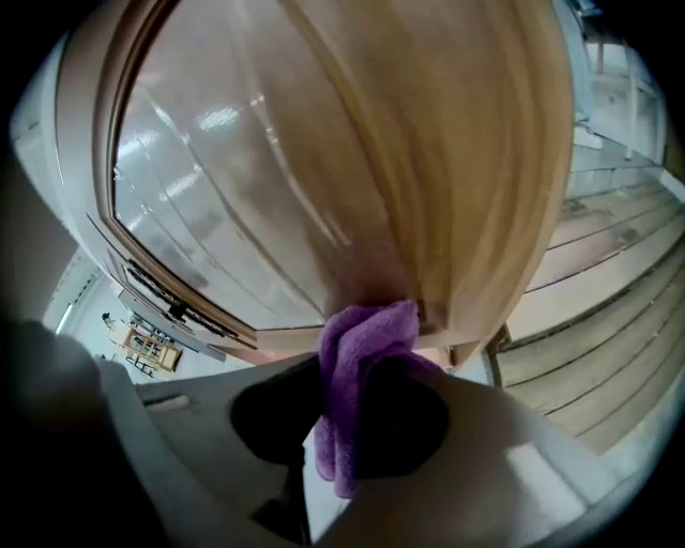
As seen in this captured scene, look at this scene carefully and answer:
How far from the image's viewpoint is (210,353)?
0.82 m

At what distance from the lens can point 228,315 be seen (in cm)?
15.6
